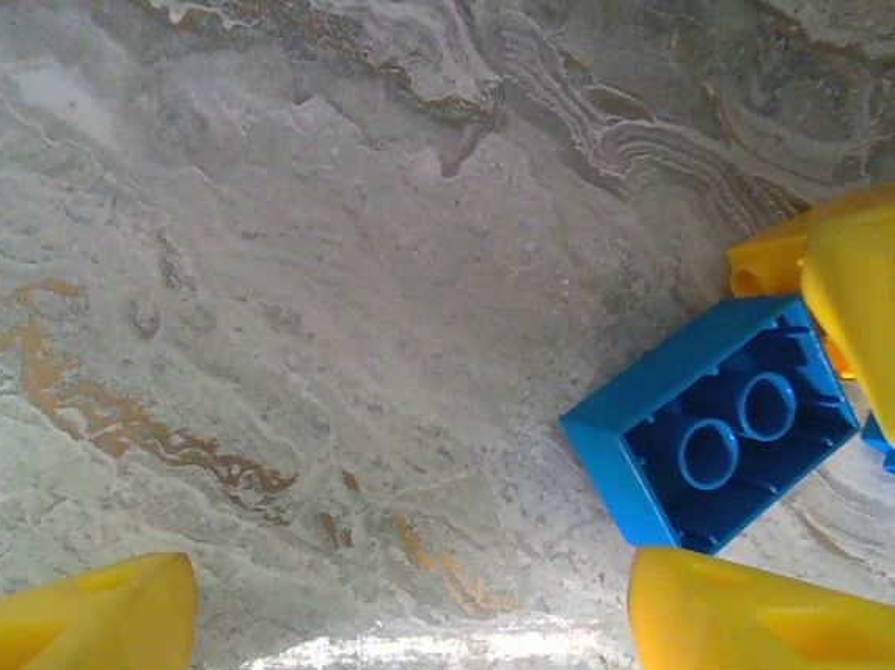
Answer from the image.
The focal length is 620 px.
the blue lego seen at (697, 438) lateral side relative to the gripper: right
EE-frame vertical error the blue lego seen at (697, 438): up by 0.5 cm
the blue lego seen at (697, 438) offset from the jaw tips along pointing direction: 3.2 cm
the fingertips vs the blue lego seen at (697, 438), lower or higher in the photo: lower
